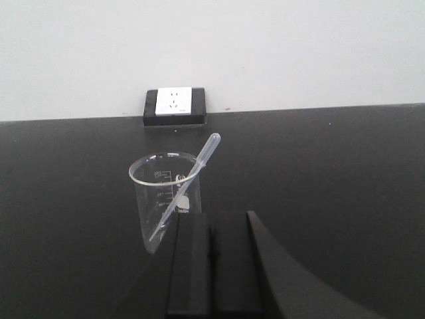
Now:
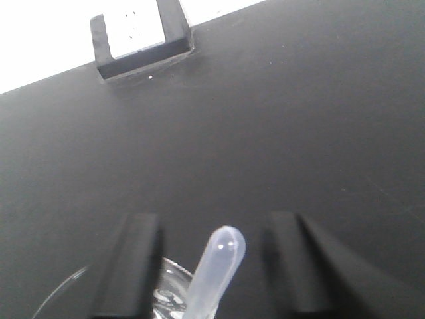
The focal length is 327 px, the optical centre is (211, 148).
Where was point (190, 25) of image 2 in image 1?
[207, 112]
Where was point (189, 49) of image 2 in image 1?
[203, 123]
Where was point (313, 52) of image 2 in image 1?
[273, 139]
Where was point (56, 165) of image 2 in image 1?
[107, 157]
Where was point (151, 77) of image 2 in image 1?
[175, 131]
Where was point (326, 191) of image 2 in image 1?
[256, 188]
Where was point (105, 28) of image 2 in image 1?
[156, 97]
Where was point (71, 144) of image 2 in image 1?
[118, 151]
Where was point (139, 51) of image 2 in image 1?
[173, 115]
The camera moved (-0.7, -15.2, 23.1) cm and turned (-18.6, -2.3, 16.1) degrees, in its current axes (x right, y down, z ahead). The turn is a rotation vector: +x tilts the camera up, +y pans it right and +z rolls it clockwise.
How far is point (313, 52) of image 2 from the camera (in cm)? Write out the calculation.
In image 1: (273, 139)
Lens distortion: small
Corrected for the turn = (273, 139) rotated by (18.6, 2.3, -16.1) degrees = (271, 8)
Parallax in y = 8 - 52 = -44 px
Pixels from centre = 8 - 148 = -140 px
Depth = (focal length * move down - pixels from centre * move ahead) / parallax = (327 * (-15.2) - (-140) * 23.1) / (-44) = (-4970.4 - (-3234)) / (-44) = -1736.4 / (-44) = 39.5 cm
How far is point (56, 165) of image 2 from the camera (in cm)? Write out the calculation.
In image 1: (107, 157)
Lens distortion: small
Corrected for the turn = (107, 157) rotated by (18.6, 2.3, -16.1) degrees = (110, 78)
Parallax in y = 78 - 165 = -87 px
Pixels from centre = 78 - 148 = -70 px
Depth = (focal length * move down - pixels from centre * move ahead) / parallax = (327 * (-15.2) - (-70) * 23.1) / (-87) = (-4970.4 - (-1617)) / (-87) = -3353.4 / (-87) = 38.5 cm
